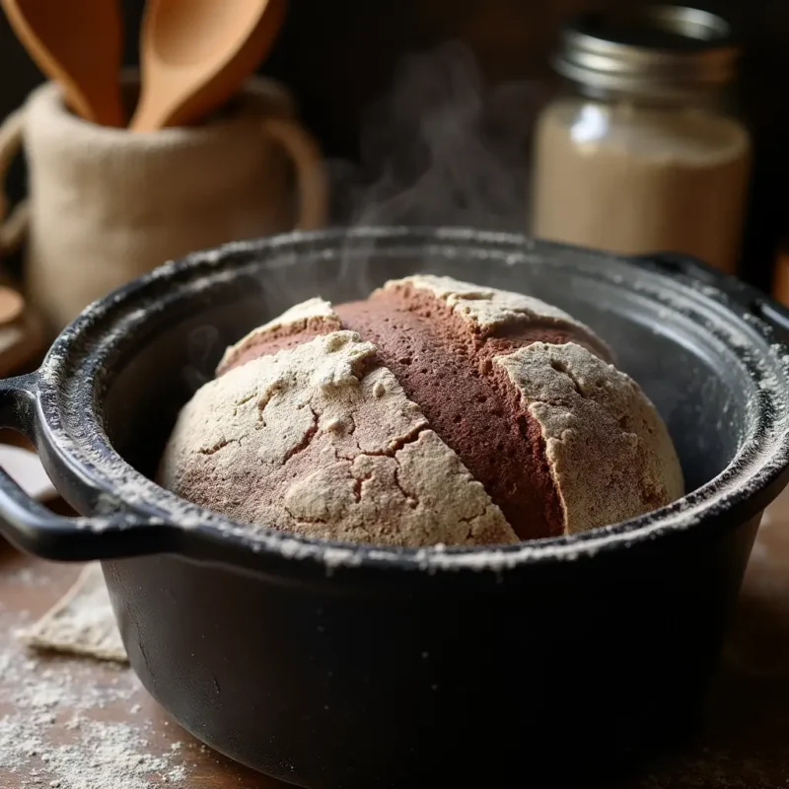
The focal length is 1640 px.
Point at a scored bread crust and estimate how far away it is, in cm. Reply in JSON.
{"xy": [384, 445], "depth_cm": 54.2}
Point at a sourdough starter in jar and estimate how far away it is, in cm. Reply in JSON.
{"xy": [644, 143], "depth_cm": 77.4}
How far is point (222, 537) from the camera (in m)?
0.49
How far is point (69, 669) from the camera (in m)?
0.61
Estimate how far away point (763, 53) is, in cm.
83.2
